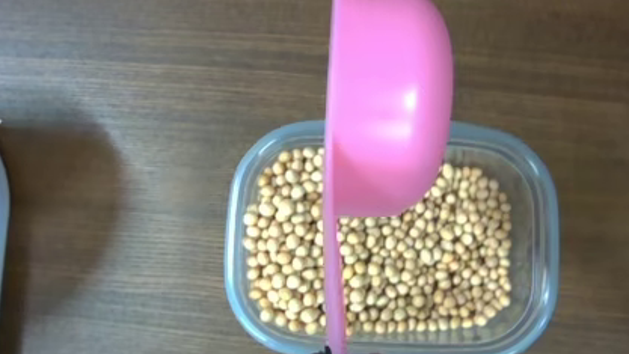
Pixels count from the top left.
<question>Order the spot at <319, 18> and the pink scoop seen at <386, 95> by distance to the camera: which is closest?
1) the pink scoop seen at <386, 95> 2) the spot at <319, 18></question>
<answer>1) the pink scoop seen at <386, 95></answer>
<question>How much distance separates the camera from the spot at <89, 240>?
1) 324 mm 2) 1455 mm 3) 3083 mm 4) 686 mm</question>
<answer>1) 324 mm</answer>
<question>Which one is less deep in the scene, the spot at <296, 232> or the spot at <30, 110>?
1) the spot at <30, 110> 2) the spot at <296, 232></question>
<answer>2) the spot at <296, 232></answer>
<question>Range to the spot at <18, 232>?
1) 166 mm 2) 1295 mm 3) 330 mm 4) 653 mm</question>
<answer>3) 330 mm</answer>
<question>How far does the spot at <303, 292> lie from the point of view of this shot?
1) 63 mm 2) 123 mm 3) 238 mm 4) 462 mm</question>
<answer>3) 238 mm</answer>
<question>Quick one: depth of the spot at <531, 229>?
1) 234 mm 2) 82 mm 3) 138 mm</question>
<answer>1) 234 mm</answer>
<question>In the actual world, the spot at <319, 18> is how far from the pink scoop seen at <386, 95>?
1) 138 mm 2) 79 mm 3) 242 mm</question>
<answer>3) 242 mm</answer>
